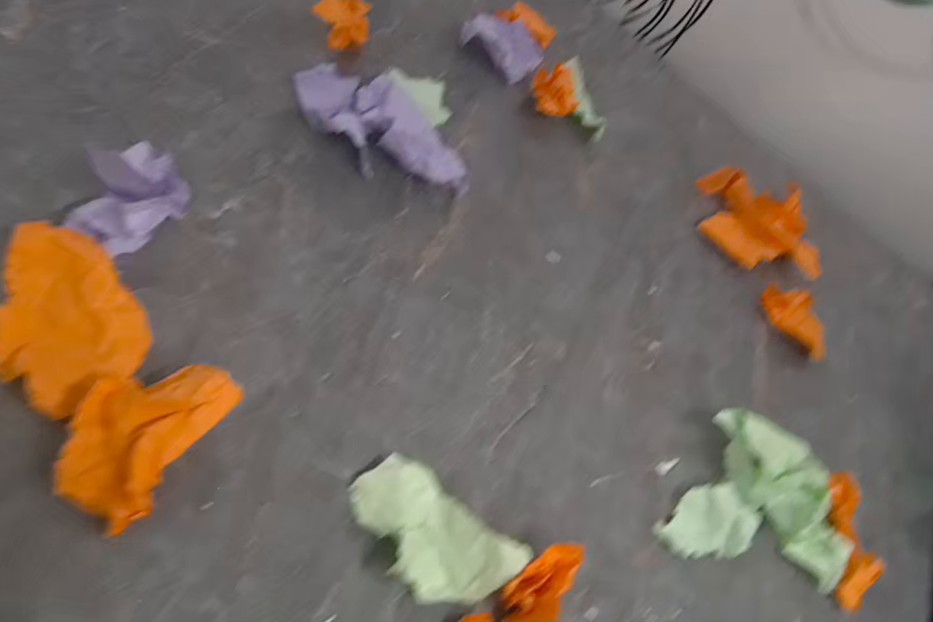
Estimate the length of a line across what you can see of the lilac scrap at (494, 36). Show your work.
True span ≈ 6.7 cm
Endpoints: (472, 18), (534, 70)
Span in the image = √((534 − 472)² + (70 − 18)²) = 81 px
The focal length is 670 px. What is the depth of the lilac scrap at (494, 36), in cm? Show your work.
Depth = focal length × true span / span in the image = 670 × 6.7 / 81 = 55.4 cm
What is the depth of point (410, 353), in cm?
38.6
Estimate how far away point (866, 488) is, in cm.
46.6
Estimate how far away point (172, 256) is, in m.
0.363
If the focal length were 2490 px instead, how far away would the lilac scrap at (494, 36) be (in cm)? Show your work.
Depth = focal length × true span / span in the image = 2490 × 6.7 / 81 = 206.0 cm
